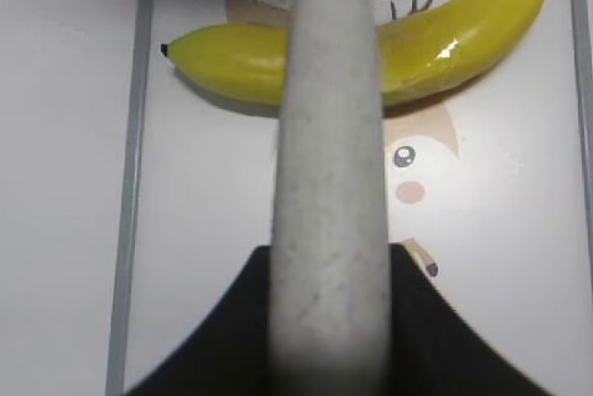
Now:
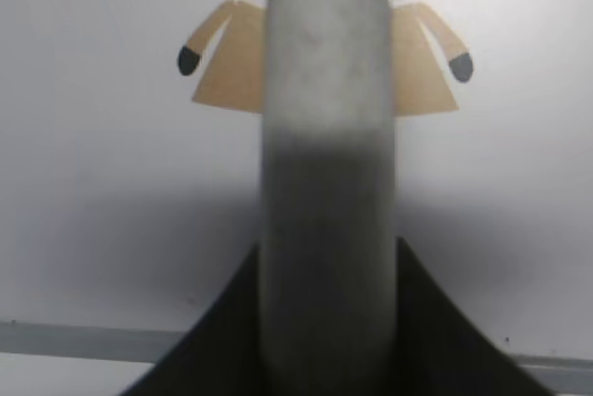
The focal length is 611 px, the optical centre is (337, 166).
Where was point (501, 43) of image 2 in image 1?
[450, 257]
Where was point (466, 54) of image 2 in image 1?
[434, 263]
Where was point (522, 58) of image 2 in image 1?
[460, 265]
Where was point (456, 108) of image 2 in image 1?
hidden
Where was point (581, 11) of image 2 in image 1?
[485, 243]
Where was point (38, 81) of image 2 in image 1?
[210, 280]
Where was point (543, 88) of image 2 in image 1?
[472, 279]
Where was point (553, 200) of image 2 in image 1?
[482, 335]
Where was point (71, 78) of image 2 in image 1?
[230, 278]
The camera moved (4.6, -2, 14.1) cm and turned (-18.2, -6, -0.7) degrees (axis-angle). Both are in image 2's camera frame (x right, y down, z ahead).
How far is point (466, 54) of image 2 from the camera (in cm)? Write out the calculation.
Match in image 1: (434, 263)
Lens distortion: small
Without the rotation = (434, 263) rotated by (18.2, 6, 0.7) degrees = (501, 69)
Parallax in x = 501 − 466 = 35 px
Pixels from centre = 501 − 337 = 164 px
Depth = (focal length × move right − pixels from centre × move ahead) ÷ parallax = (611 × 4.6 − 164 × 14.1) ÷ 35 = (2810.6 − 2312.4) ÷ 35 = 498.2 ÷ 35 = 14.2 cm
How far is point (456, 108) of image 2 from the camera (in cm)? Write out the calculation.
Match in image 1: hidden, so can't triangulate
Depth ≈ 13.9 cm
